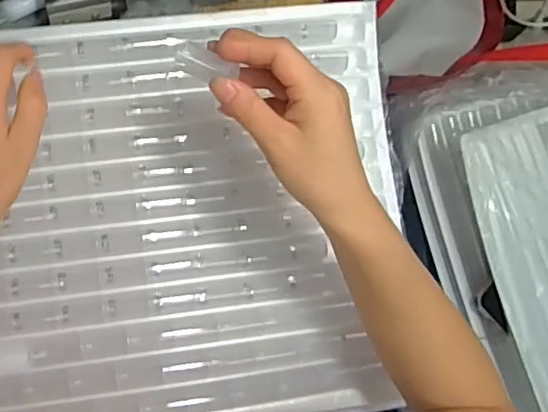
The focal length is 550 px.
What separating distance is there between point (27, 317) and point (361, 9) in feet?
1.267

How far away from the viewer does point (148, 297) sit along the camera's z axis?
1.414ft

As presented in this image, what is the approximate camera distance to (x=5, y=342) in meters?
0.394

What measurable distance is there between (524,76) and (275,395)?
530mm

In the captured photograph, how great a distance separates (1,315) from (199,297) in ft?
0.522

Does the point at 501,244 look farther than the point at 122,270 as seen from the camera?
Yes

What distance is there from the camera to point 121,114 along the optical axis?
17.24 inches

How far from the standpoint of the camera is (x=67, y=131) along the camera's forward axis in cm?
42.4

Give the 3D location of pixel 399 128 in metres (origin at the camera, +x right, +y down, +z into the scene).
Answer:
(0.160, -0.105, 0.810)

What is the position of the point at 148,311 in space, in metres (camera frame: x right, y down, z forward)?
(-0.103, 0.086, 0.430)

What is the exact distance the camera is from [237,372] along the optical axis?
17.81 inches

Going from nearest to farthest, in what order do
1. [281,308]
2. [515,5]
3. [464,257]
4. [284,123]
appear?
[284,123], [281,308], [464,257], [515,5]

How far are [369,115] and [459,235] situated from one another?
13.63 inches

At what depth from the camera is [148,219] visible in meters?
0.439

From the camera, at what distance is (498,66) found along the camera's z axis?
768 mm

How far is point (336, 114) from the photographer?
32.5cm

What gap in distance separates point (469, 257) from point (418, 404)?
1.391 ft

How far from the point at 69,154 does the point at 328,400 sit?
0.298 m

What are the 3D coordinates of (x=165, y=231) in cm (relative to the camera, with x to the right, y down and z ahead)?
(-9.1, 2.2, 44.2)

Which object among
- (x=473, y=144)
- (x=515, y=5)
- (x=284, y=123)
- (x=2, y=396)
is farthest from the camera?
(x=515, y=5)

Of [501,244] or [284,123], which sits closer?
[284,123]

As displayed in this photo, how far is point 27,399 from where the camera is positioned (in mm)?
395
